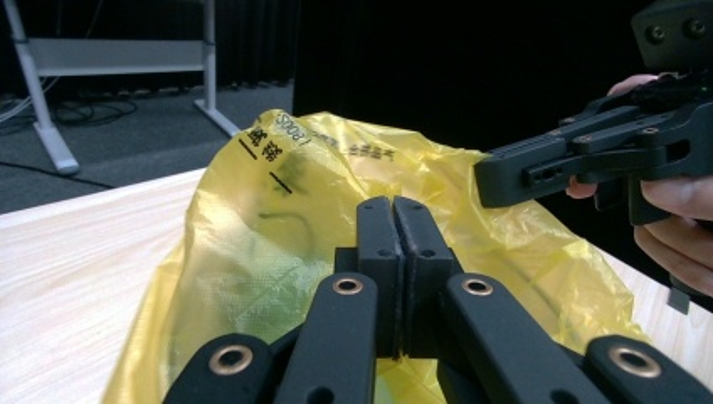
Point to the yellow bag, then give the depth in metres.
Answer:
[278, 244], 0.142 metres

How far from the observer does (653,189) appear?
16.2cm

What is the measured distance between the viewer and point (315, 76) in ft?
4.975

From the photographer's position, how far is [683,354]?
386 millimetres

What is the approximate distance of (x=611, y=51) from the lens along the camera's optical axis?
35.21 inches

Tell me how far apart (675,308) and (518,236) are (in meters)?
0.420

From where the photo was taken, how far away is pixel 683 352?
0.388 meters

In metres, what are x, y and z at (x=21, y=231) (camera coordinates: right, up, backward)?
(-0.312, -0.027, -0.337)

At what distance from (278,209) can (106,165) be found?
1.660m

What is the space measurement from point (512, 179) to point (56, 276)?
1.190ft

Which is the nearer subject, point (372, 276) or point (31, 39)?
point (372, 276)

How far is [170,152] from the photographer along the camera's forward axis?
1653 mm

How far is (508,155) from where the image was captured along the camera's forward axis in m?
0.167

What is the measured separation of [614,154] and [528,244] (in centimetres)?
5.7

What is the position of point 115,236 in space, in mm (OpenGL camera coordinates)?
(-237, -34, -356)

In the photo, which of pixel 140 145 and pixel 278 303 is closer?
pixel 278 303

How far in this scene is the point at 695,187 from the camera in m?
0.156

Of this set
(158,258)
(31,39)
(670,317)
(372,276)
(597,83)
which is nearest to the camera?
(372,276)
